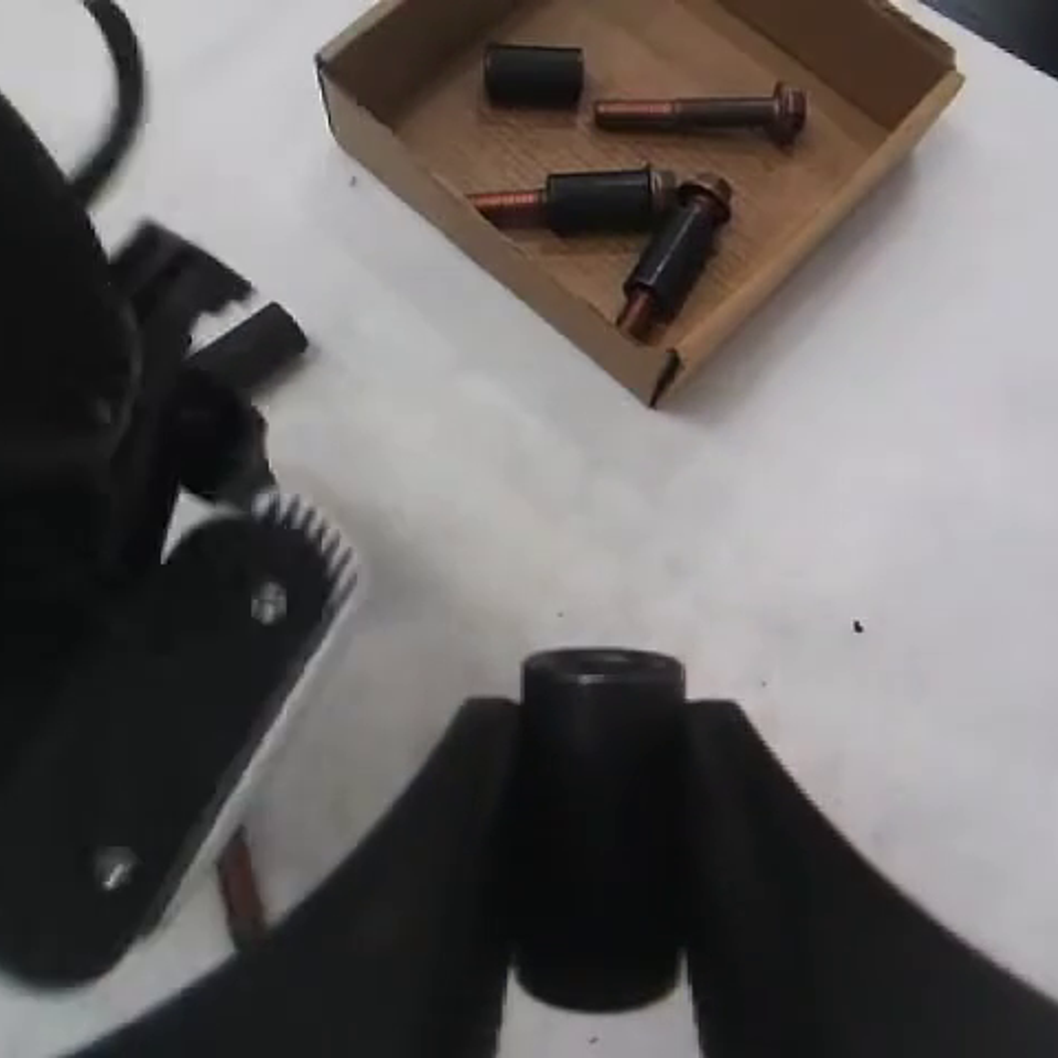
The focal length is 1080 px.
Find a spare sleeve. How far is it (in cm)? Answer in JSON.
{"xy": [532, 73], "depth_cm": 37.8}
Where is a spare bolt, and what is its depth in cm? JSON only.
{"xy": [704, 109], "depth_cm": 38.3}
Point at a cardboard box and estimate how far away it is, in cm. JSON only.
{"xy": [803, 243], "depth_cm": 33.2}
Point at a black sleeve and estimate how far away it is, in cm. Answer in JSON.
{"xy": [600, 849], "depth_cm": 10.5}
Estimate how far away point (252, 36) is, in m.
0.386
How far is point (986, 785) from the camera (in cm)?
32.3
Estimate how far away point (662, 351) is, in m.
0.317
